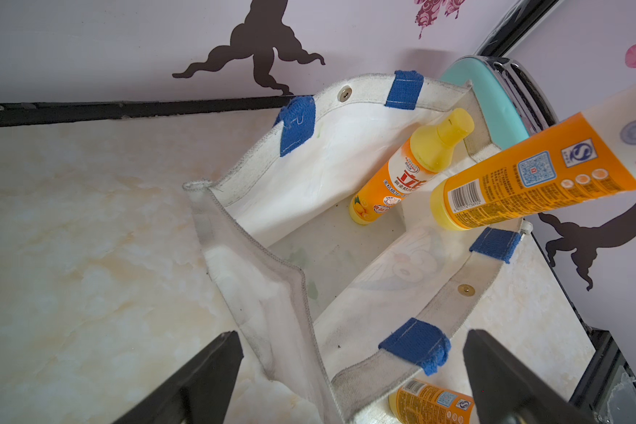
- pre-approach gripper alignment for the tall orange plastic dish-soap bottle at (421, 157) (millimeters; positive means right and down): 81, -12
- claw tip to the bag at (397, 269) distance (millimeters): 167
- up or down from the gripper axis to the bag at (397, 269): down
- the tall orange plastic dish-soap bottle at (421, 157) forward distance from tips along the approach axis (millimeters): 206
